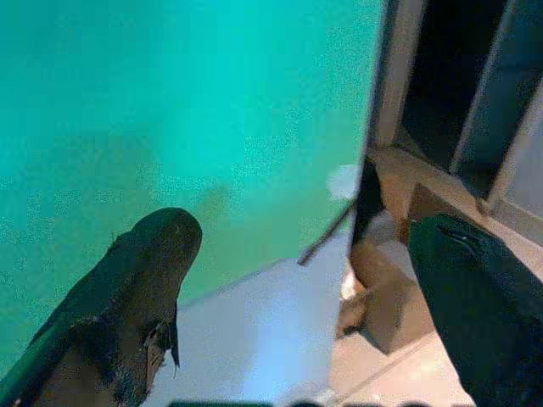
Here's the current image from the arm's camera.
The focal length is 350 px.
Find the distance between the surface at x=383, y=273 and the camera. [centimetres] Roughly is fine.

It's roughly 84 cm from the lens.

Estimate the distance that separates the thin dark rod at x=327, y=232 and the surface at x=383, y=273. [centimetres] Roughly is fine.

Best guess: 47 cm.

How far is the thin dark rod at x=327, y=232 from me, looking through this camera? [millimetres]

Approximately 428 mm.

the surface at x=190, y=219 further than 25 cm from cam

no

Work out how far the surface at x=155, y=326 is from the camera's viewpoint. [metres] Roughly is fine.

It's about 0.07 m away.

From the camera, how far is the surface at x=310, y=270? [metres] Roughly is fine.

The surface at x=310, y=270 sits about 0.46 m away.

